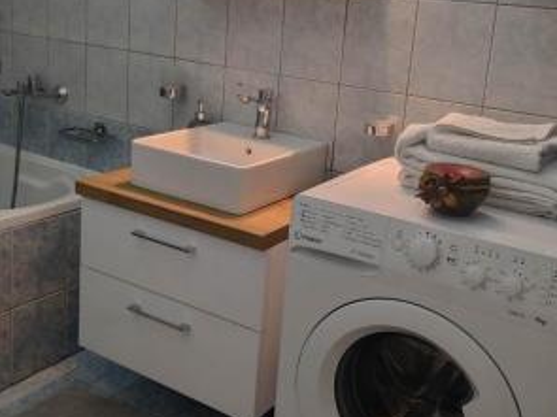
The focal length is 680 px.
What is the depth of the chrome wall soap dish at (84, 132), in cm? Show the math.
Opposite edges: (60, 135), (108, 129)
Actual size: about 18.7 cm
Apparent size = sqrt((108 - 60)^2 + (135 - 129)^2) = 48 px
Depth = focal length * actual size / apparent size = 680 * 18.7 / 48 = 264.9 cm
